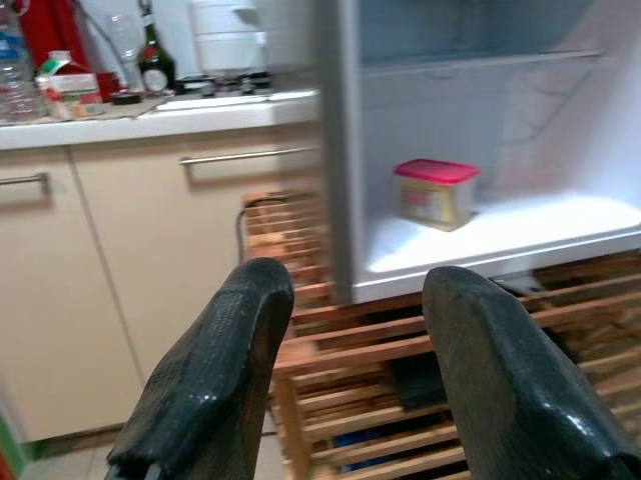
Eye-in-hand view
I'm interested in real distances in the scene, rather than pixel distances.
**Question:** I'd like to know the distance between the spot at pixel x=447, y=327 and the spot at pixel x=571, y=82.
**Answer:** Approximately 58.8cm.

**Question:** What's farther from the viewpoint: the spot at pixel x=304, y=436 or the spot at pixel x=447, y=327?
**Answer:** The spot at pixel x=304, y=436.

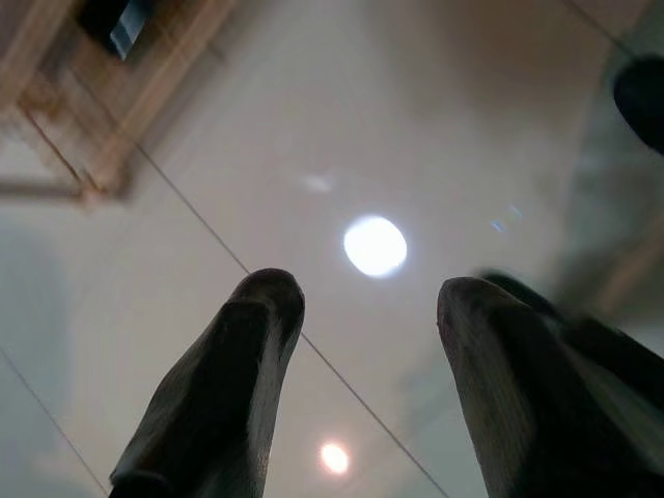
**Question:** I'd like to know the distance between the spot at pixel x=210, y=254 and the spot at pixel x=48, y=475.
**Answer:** Approximately 69.2cm.

